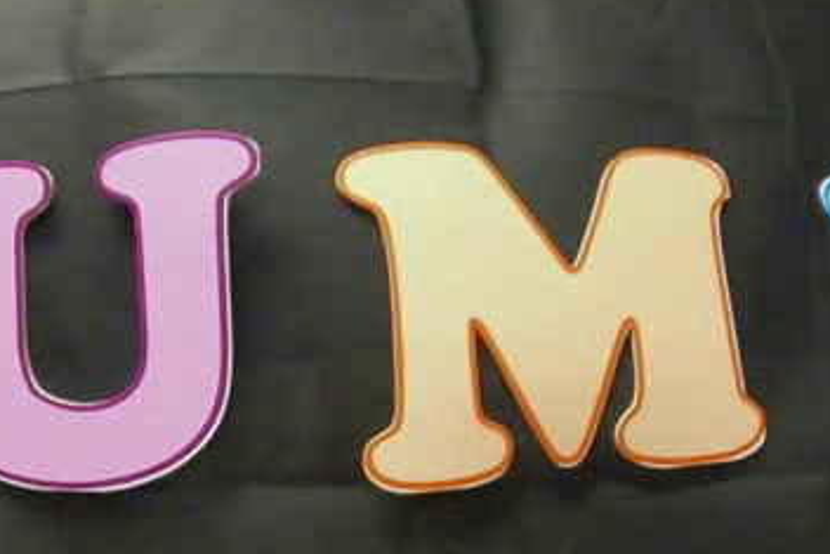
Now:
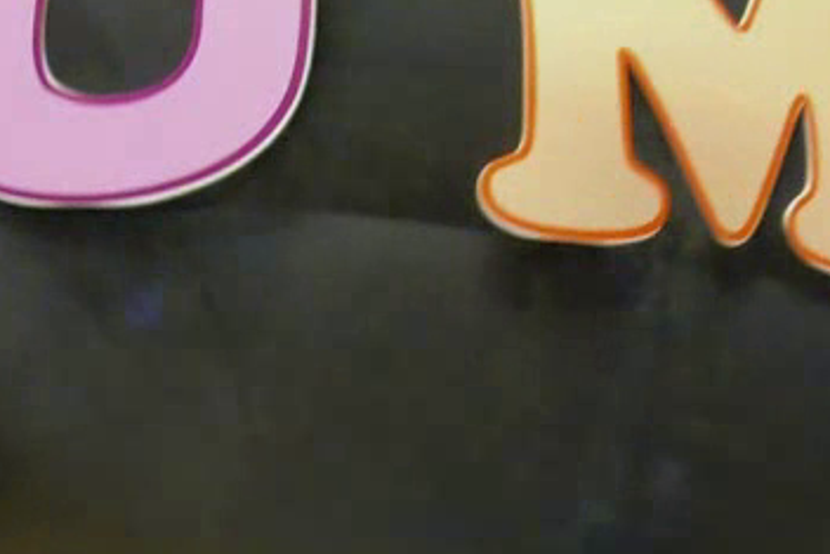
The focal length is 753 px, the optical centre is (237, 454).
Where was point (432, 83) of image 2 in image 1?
[327, 366]
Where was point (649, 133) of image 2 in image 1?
[495, 388]
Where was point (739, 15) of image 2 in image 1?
[573, 255]
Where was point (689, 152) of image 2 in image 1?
[529, 397]
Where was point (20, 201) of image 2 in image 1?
[24, 486]
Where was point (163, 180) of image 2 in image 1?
[132, 471]
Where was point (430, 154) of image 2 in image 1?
[329, 429]
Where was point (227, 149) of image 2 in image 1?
[177, 448]
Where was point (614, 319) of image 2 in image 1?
[485, 533]
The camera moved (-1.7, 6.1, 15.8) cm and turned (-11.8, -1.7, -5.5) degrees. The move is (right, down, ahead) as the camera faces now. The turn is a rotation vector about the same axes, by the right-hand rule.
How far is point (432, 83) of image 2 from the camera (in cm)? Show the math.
In image 1: (327, 366)
Lens distortion: too large to triangulate
Estimated depth ≈ 35.9 cm
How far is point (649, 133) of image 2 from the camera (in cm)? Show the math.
In image 1: (495, 388)
Lens distortion: too large to triangulate
Estimated depth ≈ 34.1 cm
